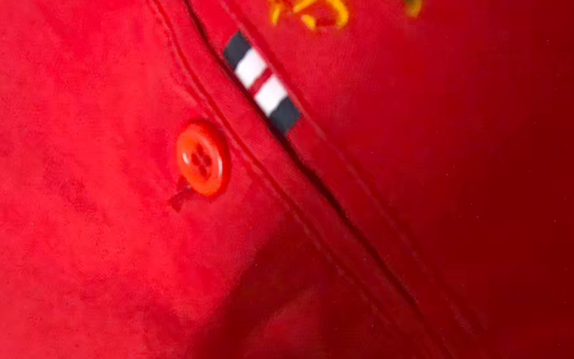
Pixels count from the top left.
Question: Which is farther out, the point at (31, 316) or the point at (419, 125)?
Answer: point at (31, 316)

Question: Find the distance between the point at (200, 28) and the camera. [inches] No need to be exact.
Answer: 4

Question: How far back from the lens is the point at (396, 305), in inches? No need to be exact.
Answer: 3

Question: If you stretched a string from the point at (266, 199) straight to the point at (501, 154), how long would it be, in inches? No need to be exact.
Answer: 2

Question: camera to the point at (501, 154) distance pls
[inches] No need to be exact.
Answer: 3

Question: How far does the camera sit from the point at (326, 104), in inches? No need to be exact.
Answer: 3

